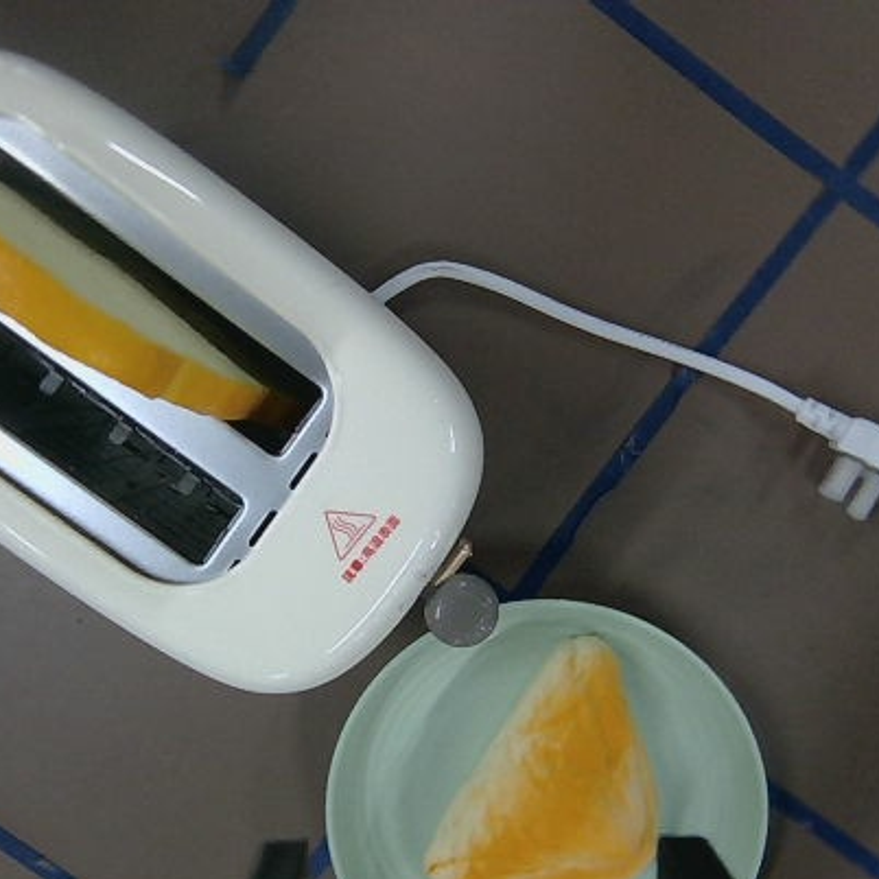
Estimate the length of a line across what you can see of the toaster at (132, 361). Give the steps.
Real span ≈ 13.0 cm
Endpoints: (0, 541), (251, 202)
Span in pixels = √((251 - 0)² + (541 - 202)²) = 422 px
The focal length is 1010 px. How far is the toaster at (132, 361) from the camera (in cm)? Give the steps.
Depth = focal length · real span / span in pixels = 1010 · 13.0 / 422 = 31.1 cm
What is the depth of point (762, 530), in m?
0.466
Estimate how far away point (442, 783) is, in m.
0.476
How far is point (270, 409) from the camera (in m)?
0.323
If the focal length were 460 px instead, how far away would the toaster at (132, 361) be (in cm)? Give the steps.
Depth = focal length · real span / span in pixels = 460 · 13.0 / 422 = 14.2 cm
